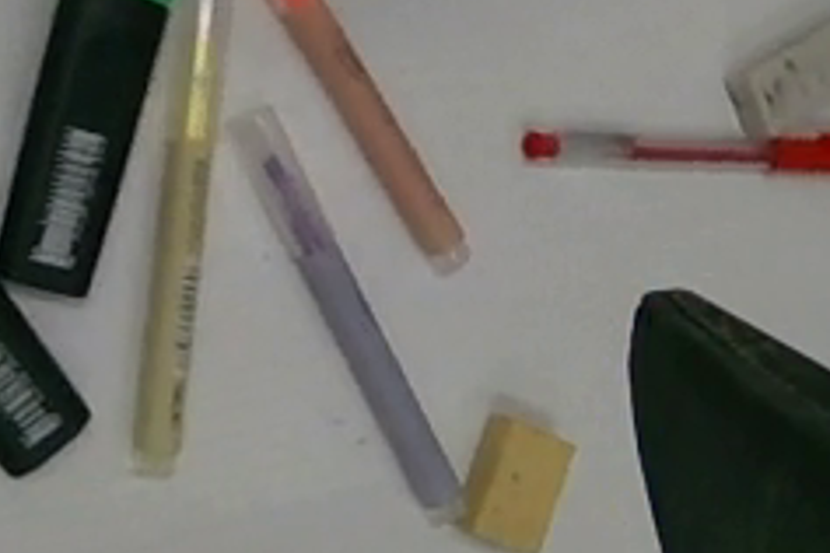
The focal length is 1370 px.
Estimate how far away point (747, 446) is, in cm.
11.4
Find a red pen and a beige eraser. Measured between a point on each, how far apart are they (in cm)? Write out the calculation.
Red pen: pixel (558, 148), depth ~ 37.9 cm
Beige eraser: pixel (520, 474), depth ~ 36.1 cm
Gap in the image plane ~ 8.7 cm
Depth gap = 37.9 - 36.1 = 1.8 cm
Distance = sqrt(gap in the image plane**2 + depth gap**2) = sqrt(8.7**2 + 1.8**2) = 8.9 cm
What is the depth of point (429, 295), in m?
0.364
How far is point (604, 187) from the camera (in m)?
0.387
